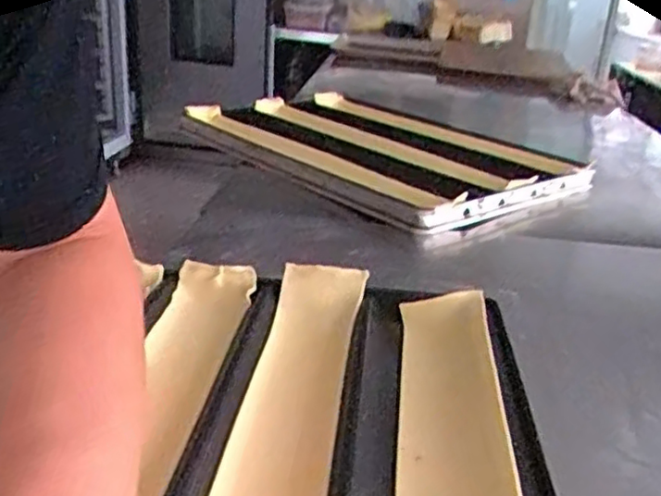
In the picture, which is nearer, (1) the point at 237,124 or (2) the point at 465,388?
(2) the point at 465,388

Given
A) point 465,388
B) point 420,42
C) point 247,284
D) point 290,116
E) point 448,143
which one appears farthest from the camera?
point 420,42

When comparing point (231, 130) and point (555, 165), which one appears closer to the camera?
point (555, 165)

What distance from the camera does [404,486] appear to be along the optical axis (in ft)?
1.306

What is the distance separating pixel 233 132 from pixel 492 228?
0.487 m

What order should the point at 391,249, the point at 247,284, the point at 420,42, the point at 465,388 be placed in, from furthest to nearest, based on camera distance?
the point at 420,42 > the point at 391,249 > the point at 247,284 > the point at 465,388

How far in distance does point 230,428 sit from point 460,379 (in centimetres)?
16.7

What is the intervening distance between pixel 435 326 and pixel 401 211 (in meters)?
0.316

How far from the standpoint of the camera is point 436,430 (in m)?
0.433

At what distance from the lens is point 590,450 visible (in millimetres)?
558

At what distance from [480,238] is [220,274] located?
1.280 ft

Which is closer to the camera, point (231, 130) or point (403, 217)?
point (403, 217)

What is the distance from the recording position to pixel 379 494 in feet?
1.242

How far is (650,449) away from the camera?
0.480 m

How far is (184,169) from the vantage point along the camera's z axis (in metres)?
1.141

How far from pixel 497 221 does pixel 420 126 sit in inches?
15.14

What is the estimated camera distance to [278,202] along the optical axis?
3.329ft

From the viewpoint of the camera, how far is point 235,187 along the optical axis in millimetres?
1081

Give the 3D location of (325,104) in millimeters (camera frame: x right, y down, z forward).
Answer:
(-11, -298, 1422)

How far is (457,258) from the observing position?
2.760 feet

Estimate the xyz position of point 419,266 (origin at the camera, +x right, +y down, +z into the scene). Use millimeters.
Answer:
(104, 21, 797)

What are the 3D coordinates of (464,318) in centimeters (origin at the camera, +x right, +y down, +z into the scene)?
(10.9, 5.8, 56.2)

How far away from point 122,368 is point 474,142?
2.831 feet
